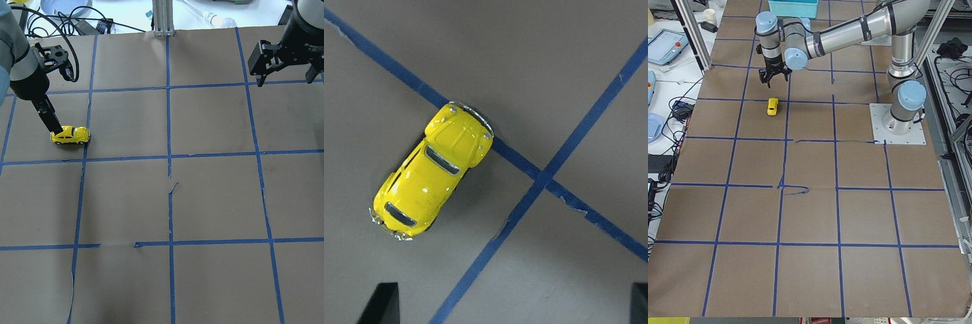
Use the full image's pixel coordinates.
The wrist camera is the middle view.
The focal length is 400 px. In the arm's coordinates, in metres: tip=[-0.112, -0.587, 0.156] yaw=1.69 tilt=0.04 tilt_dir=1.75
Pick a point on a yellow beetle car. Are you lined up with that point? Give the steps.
Yellow beetle car: at (429, 176)
Where the gripper would land: (489, 199)
Gap right in the image ≈ -0.044 m
Gap up in the image ≈ 0.027 m
Image right, in the arm's axes = (cos(yaw), sin(yaw)) = (cos(1.69), sin(1.69)) = (-0.119, 0.993)
Image up, in the arm's axes = (-sin(yaw), cos(yaw)) = (-0.993, -0.119)
Move = gap right · image right + gap up · image up = -0.044 · (-0.119, 0.993) + 0.027 · (-0.993, -0.119) = (-0.022, -0.047) m
Goal = tip + move = (-0.112, -0.587) + (-0.022, -0.047) = (-0.134, -0.634) m
Distance to move = √((-0.022)² + (-0.047)²) = 0.052 m
Lined up (within 0.02 m)? 0.052 ≥ 0.02, so no
